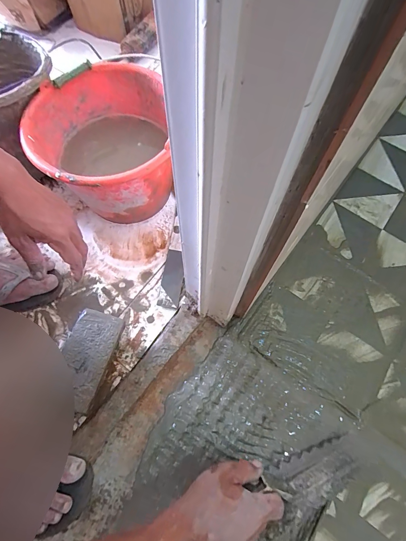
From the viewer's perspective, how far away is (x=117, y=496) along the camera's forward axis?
1.495 ft

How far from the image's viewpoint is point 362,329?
21.77 inches

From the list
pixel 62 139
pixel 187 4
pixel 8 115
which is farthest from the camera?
pixel 62 139

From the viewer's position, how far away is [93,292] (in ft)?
1.927

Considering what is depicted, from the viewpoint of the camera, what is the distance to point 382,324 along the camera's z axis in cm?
56.0

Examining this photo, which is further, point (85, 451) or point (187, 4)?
point (85, 451)

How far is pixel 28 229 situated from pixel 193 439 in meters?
0.409

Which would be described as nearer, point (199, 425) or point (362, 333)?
point (199, 425)

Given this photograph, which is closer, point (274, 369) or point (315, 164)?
point (315, 164)

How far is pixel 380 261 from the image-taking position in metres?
0.609

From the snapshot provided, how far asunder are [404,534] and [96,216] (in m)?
0.785

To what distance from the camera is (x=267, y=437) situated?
488 mm

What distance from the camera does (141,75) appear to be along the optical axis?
56.2 centimetres

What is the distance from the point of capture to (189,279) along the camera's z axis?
1.423 ft

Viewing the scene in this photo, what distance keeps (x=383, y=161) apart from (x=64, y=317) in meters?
0.821

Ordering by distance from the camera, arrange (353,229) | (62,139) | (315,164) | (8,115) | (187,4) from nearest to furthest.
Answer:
(187,4)
(315,164)
(8,115)
(62,139)
(353,229)

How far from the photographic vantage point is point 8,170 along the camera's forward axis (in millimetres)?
367

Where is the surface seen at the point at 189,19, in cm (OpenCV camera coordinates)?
(-0.6, -11.0, 12.7)

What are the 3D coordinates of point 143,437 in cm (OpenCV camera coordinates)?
(-10.1, 28.1, 48.8)

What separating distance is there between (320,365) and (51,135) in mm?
663

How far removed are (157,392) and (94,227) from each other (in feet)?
1.237

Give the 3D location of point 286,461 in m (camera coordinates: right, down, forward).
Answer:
(0.134, 0.305, 0.464)

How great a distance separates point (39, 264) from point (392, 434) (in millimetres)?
623
